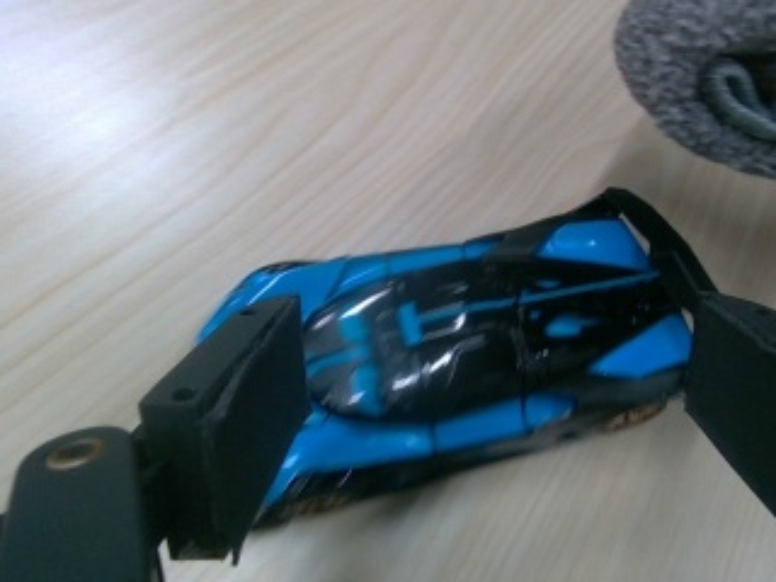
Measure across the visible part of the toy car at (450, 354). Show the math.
Real size ≈ 6.3 cm
Edges: (421, 251), (480, 461)
Size in pixels = √((480 − 421)² + (461 − 251)²) = 218 px
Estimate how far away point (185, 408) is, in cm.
6.7
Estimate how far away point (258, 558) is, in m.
0.13
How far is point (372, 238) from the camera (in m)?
0.19
